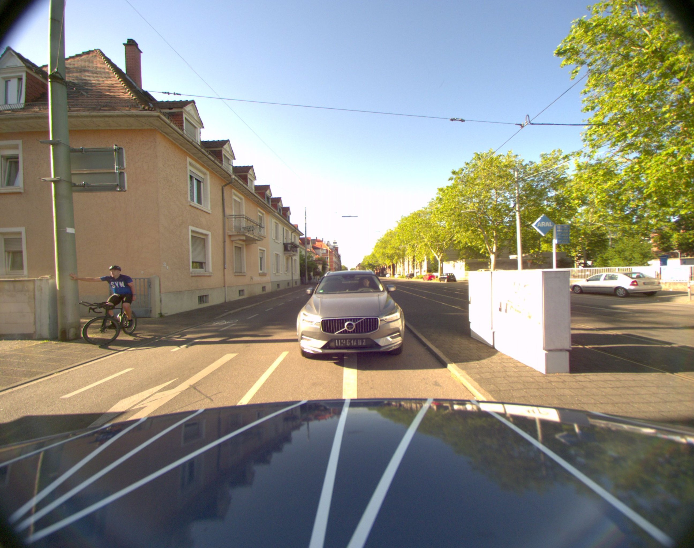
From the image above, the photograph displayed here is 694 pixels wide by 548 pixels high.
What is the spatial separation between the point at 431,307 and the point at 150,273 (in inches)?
448

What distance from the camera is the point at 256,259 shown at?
18922mm

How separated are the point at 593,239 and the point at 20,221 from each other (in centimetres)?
6626

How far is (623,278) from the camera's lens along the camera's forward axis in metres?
13.7

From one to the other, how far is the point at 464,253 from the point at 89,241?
72774 millimetres

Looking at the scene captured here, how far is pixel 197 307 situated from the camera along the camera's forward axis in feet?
37.8

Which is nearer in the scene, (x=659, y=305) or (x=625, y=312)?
(x=625, y=312)

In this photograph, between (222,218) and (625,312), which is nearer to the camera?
(625,312)

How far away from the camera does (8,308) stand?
5.80 metres

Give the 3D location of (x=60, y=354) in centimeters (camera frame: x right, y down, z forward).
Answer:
(-639, 173, 540)

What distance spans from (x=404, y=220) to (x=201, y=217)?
5024 cm

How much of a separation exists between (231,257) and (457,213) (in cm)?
2416

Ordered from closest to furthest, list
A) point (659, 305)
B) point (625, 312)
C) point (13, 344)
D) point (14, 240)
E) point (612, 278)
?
point (13, 344) < point (625, 312) < point (14, 240) < point (659, 305) < point (612, 278)

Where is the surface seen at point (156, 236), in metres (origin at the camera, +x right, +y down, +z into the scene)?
(-7.25, -1.51, 9.21)

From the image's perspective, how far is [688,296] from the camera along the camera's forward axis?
37.1 ft

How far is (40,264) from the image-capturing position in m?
9.26

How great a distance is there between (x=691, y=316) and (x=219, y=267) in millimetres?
18870

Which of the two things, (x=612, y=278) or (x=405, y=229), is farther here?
(x=405, y=229)

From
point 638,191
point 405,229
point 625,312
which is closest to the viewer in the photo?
point 625,312

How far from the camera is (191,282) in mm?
11145

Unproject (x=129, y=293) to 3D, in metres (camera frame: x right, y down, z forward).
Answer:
(-5.91, 0.44, 6.58)

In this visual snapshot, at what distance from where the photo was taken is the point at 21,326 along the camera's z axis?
19.0 ft

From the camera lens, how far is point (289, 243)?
26727mm
